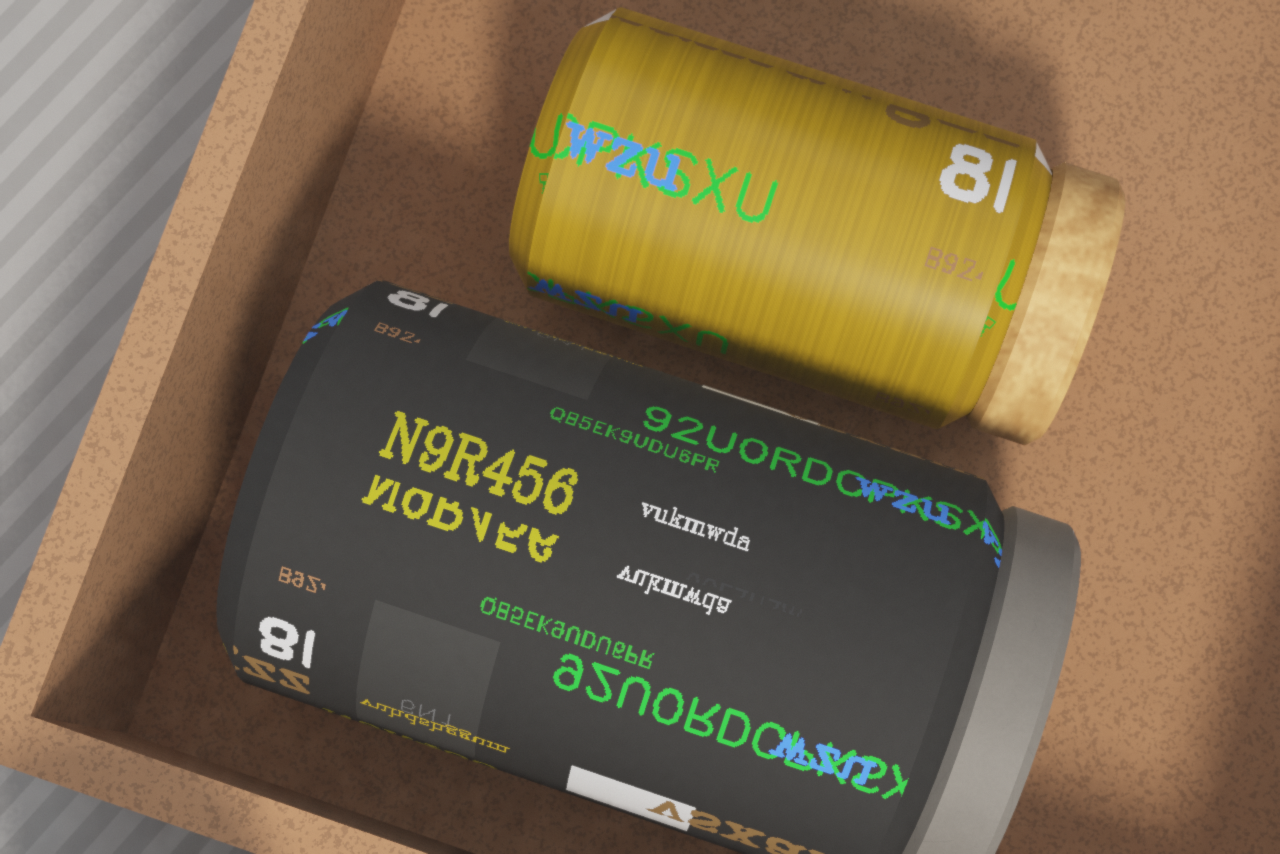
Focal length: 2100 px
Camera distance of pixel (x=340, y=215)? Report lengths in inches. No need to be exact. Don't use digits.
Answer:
Eighteen inches
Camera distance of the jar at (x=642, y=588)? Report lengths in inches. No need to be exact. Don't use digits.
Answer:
Fourteen inches
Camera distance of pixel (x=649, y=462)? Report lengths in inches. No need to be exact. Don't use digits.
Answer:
Fifteen inches
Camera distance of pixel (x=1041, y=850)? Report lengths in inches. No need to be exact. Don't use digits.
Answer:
Seventeen inches
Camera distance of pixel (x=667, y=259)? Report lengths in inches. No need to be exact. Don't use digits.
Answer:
Sixteen inches
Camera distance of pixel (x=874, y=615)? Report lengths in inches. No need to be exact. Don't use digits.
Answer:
Fourteen inches
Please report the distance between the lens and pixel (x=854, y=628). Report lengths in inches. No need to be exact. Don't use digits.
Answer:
Fourteen inches
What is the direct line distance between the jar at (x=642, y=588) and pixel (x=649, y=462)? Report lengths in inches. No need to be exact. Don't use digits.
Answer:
One inch
